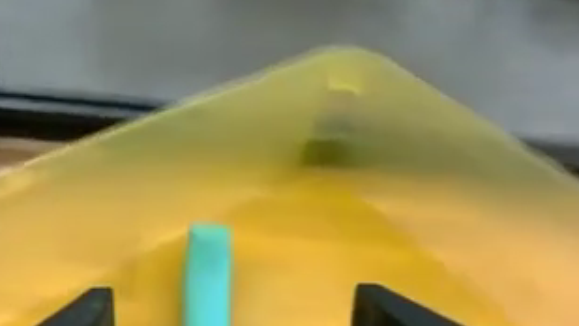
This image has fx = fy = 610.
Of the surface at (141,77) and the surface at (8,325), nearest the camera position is the surface at (8,325).
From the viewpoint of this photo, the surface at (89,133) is 30.1 centimeters away.
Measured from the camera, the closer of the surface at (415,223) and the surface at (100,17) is the surface at (415,223).
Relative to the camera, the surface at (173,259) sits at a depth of 25.8 centimeters.
